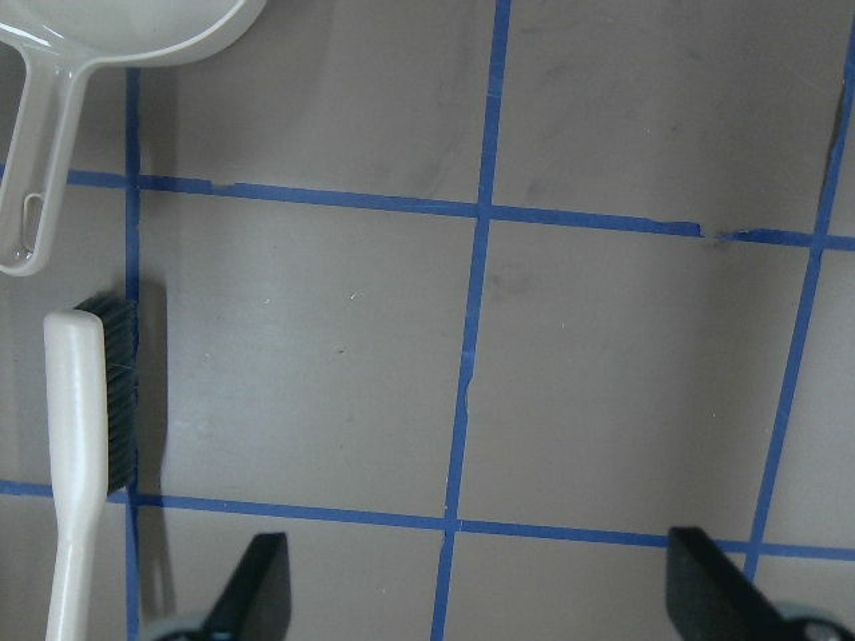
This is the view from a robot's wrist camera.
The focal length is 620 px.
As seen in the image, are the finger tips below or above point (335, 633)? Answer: above
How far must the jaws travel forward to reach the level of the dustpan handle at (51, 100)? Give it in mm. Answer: 202 mm
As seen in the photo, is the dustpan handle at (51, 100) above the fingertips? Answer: yes
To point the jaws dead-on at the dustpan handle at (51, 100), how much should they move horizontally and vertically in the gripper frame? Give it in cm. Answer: 22.7 cm left / 16.2 cm up
